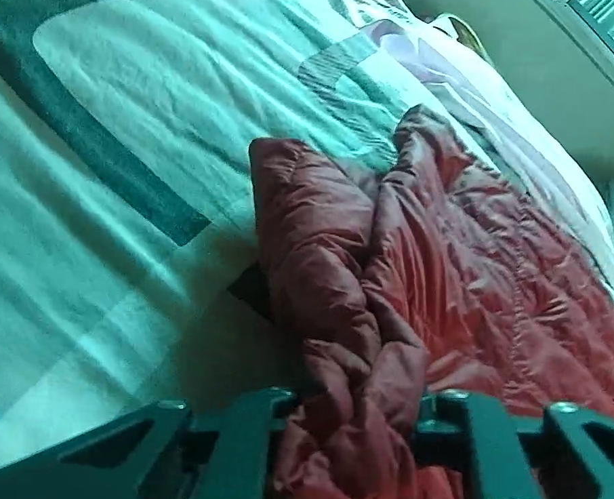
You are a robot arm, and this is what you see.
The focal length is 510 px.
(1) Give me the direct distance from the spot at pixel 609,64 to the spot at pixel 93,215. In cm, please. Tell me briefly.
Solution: Straight line: 172.8 centimetres.
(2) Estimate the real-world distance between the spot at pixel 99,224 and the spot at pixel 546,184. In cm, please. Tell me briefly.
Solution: Around 52.6 centimetres.
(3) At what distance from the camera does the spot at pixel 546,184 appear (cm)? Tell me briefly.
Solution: About 54.9 centimetres.
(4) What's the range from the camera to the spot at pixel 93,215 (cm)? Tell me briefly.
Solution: Roughly 16.9 centimetres from the viewpoint.
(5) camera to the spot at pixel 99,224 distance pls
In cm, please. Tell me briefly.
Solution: It's 16.9 centimetres away.
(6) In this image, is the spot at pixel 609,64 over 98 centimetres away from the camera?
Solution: Yes
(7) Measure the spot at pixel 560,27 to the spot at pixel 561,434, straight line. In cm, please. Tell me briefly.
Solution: That's roughly 167.2 centimetres.
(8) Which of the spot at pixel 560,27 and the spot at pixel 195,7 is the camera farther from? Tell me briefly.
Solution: The spot at pixel 560,27 sits farther back.
